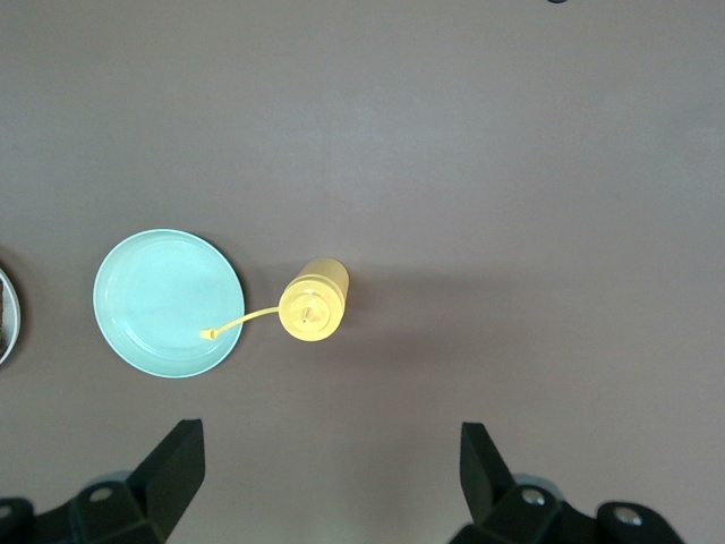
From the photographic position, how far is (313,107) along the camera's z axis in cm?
54.6

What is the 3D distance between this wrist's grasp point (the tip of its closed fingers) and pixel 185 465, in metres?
0.053

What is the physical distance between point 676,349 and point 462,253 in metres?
0.323

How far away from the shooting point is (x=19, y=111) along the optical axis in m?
0.554

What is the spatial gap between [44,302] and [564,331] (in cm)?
70.9

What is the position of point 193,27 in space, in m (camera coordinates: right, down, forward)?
(-0.211, -0.302, 0.533)

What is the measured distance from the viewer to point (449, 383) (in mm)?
602

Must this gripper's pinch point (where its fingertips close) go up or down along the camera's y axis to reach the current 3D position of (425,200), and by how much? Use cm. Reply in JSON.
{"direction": "up", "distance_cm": 15.4}

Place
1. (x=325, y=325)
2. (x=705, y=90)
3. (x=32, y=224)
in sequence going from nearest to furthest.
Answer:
(x=325, y=325)
(x=705, y=90)
(x=32, y=224)

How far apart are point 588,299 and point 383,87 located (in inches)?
15.06

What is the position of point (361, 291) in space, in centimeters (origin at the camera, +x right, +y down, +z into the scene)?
(-0.5, 2.4, 58.3)

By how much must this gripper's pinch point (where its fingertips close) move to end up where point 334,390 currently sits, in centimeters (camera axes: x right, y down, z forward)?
(-3.2, 10.2, 44.4)

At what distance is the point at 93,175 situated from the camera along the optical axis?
0.566 m

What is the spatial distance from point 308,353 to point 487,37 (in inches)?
18.12

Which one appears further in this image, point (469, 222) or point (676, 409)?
point (676, 409)

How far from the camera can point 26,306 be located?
59.8cm

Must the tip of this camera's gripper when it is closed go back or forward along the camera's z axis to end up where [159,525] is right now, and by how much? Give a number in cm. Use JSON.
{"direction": "back", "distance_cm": 4.7}

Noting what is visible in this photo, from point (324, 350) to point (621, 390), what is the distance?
412mm

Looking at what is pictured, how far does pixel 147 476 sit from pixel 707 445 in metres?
0.755

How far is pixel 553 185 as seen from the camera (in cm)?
55.5

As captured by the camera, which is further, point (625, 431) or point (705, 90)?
point (625, 431)

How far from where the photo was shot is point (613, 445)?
61.3cm

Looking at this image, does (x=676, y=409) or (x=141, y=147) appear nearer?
(x=141, y=147)

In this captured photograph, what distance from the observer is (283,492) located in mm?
637

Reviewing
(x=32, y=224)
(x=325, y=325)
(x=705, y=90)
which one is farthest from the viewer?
(x=32, y=224)

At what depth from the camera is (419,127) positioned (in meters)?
0.547

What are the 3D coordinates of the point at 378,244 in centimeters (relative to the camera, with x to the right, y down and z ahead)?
(1.8, -3.9, 57.2)
